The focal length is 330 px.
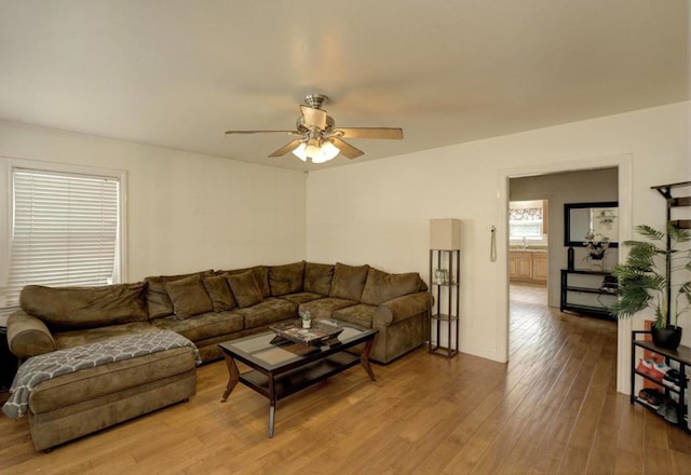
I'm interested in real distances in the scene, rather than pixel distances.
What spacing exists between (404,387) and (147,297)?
301cm

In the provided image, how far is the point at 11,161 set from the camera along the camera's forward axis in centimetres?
321

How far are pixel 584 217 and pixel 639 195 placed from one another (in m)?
3.54

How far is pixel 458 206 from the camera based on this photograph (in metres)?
4.07

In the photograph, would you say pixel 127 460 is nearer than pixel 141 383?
Yes

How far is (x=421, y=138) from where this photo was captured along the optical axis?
380 cm

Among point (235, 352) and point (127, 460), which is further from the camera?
point (235, 352)

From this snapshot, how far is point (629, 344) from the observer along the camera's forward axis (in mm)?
2953

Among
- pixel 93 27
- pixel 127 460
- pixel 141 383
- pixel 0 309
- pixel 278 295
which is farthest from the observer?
pixel 278 295

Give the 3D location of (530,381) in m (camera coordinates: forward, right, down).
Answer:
(3.23, 1.81, 1.41)

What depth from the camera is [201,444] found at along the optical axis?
2.26 metres

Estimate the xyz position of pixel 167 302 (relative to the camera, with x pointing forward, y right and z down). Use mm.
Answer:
(3850, -2072, 762)

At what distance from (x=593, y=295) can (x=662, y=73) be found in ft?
15.4

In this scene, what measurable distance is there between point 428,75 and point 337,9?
88 cm

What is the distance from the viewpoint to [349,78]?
229 centimetres

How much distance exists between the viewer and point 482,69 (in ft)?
7.16

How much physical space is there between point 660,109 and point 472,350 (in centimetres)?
292

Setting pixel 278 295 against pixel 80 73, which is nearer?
pixel 80 73

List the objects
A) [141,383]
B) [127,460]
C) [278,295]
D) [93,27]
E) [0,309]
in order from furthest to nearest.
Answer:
1. [278,295]
2. [0,309]
3. [141,383]
4. [127,460]
5. [93,27]

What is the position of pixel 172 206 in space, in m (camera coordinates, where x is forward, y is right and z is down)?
(4.30, -2.26, -0.40)

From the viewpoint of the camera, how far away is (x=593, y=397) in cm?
290

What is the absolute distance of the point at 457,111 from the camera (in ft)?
9.66

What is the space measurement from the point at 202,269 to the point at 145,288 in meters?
0.86
